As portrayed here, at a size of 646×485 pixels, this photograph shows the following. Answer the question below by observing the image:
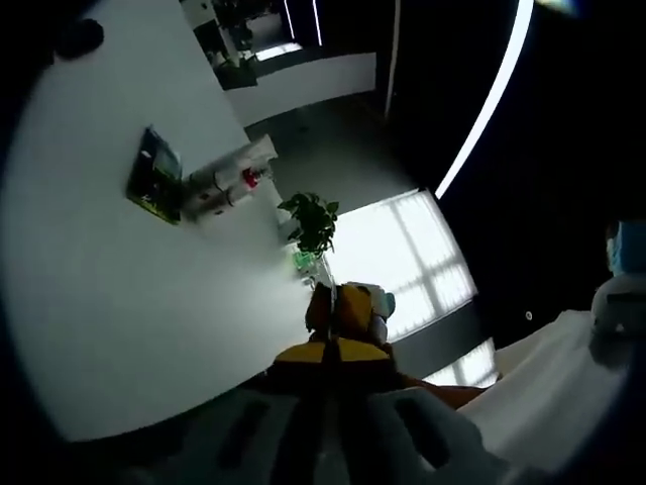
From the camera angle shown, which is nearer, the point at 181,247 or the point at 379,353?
the point at 379,353

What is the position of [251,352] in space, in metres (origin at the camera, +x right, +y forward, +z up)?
(-0.149, 0.369, -0.217)

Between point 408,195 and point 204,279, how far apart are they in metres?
2.985

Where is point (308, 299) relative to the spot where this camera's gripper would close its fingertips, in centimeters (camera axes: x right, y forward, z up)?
(-11.4, 121.5, -31.0)

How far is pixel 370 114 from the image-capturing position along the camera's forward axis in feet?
10.810

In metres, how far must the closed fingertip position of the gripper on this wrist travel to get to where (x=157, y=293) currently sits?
0.215

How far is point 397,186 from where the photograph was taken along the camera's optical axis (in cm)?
287.6

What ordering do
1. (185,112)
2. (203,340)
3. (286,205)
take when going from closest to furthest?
(203,340)
(185,112)
(286,205)

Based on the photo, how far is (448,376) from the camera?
2.035 meters

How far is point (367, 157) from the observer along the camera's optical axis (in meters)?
3.014

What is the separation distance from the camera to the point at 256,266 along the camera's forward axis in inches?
24.47

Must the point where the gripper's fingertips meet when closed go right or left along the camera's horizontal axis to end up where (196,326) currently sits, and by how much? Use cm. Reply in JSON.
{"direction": "left", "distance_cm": 18.3}

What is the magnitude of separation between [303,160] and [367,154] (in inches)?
38.91

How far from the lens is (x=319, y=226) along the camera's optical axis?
121.4 cm

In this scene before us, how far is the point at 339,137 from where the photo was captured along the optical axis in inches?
122.95

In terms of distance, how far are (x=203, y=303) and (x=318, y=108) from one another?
3967 mm

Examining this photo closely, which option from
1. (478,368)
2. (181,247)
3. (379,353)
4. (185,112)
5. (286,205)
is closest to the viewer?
(379,353)

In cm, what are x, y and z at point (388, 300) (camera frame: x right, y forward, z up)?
(8.1, 26.7, -7.5)

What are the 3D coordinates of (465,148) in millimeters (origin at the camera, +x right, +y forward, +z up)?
(1335, 1576, 913)

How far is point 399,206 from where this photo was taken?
282.8 cm

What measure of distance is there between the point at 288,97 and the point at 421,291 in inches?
122.25

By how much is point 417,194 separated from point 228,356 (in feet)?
10.200

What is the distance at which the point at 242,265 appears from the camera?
1.686ft

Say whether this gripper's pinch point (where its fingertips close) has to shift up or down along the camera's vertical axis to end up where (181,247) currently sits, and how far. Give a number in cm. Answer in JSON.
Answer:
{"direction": "up", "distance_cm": 4.5}

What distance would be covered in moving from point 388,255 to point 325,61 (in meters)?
2.681

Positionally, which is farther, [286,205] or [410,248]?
[410,248]

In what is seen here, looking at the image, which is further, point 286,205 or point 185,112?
point 286,205
